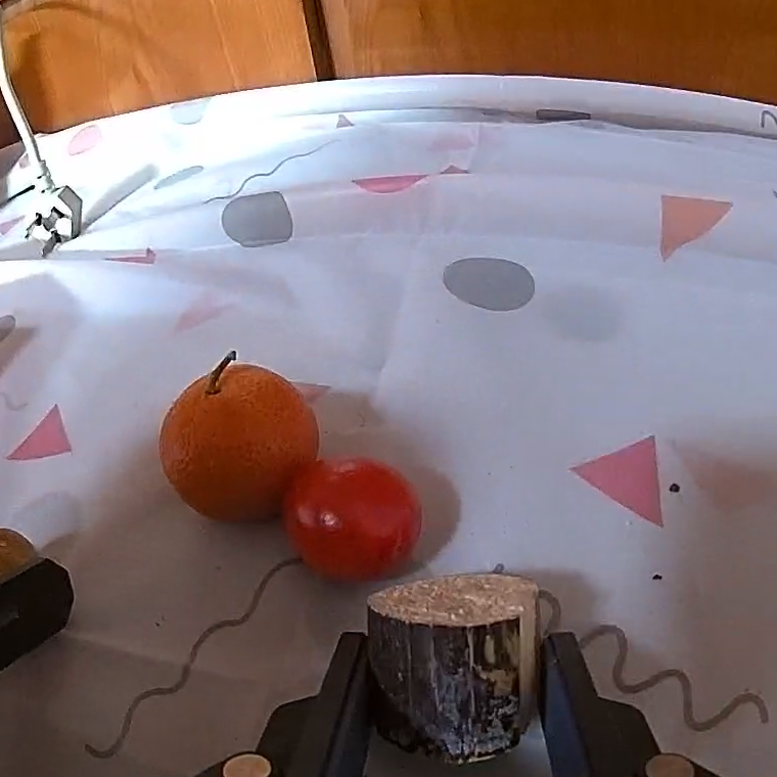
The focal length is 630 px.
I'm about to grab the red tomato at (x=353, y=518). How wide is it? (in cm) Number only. 3.0
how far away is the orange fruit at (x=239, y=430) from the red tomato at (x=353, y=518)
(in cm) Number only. 3.3
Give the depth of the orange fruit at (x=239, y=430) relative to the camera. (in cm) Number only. 13.5
